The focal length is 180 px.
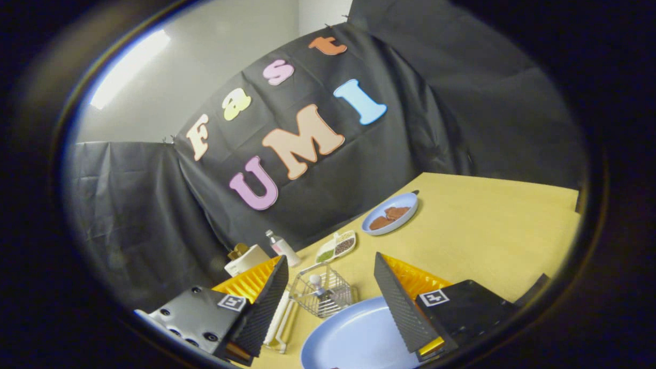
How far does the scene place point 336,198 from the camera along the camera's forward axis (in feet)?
2.962

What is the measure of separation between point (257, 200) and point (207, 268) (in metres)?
0.584

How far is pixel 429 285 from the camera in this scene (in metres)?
0.079

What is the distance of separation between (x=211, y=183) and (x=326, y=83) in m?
1.009

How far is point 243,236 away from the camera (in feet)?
3.217

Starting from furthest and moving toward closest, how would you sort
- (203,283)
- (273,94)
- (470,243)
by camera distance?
1. (273,94)
2. (203,283)
3. (470,243)

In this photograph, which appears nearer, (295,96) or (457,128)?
(457,128)

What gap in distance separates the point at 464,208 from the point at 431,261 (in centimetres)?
18.2

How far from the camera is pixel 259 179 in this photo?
0.955 metres

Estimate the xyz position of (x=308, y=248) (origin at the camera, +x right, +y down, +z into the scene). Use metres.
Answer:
(-0.092, 0.338, 0.755)

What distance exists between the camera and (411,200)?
1.657ft

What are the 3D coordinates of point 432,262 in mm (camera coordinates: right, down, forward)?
(184, 158, 240)

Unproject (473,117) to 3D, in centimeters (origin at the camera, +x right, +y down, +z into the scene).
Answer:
(64.8, -35.7, 52.1)

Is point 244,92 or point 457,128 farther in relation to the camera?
point 244,92

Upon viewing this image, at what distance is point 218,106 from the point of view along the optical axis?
37.80 inches

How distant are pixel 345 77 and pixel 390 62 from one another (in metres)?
0.283

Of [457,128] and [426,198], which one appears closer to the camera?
[426,198]

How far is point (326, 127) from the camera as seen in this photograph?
0.858m

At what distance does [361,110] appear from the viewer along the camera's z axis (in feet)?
2.621

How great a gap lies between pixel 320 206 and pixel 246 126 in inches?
27.83

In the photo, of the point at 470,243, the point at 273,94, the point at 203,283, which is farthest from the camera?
the point at 273,94

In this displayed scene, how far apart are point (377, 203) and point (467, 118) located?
680 mm

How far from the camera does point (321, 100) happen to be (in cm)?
84.6
